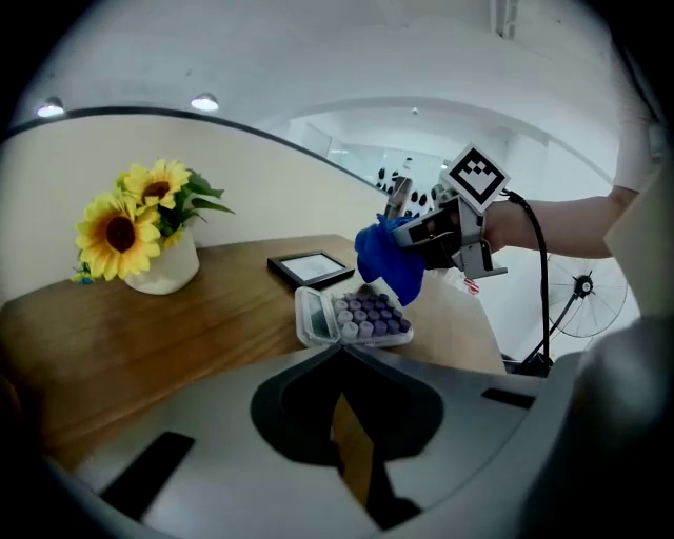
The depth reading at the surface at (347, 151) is 3.394 m.
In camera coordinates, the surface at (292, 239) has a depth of 0.479 m.
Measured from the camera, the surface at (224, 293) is 0.203 m away.
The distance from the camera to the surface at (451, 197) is 0.155 m.
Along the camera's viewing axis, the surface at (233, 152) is 0.257 m out.
